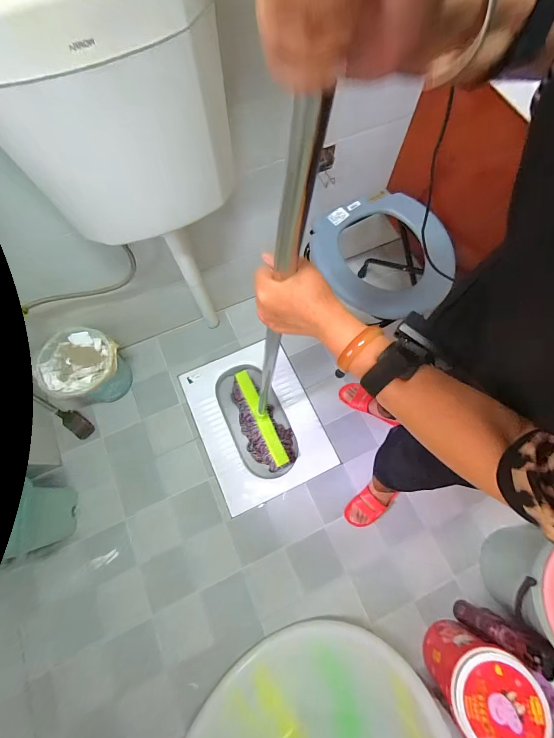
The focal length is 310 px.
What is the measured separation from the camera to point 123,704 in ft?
2.958

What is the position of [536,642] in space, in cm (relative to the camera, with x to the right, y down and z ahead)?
(63.6, 67.1, 77.0)

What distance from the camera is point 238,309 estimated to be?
131.0 cm

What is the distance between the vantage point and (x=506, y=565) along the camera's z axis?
949 mm

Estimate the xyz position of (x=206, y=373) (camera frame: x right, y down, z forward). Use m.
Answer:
(-0.279, 0.016, 1.256)

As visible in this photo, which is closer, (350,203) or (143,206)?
(143,206)

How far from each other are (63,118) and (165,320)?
0.785 meters

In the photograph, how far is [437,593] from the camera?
3.259 feet

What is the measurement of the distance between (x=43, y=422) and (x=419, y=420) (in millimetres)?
1258

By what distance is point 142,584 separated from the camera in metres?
1.019

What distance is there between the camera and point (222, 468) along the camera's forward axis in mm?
1149

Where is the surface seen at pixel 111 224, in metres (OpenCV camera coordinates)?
(-0.355, -0.311, 0.676)

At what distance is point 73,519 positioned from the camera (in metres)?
1.066

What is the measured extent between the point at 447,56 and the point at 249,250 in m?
0.885

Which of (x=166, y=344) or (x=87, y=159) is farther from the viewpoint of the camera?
(x=166, y=344)

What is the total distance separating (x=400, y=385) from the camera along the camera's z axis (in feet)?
0.986

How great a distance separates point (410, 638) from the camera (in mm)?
964

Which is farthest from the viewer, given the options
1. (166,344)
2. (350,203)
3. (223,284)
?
(166,344)

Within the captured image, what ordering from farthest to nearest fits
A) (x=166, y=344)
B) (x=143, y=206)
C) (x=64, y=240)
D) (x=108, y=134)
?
(x=166, y=344) > (x=64, y=240) > (x=143, y=206) > (x=108, y=134)

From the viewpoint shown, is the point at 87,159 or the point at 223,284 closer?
the point at 87,159

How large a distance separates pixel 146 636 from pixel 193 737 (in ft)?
0.886

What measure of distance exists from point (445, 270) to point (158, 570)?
1359mm

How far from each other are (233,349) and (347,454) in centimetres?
59.9
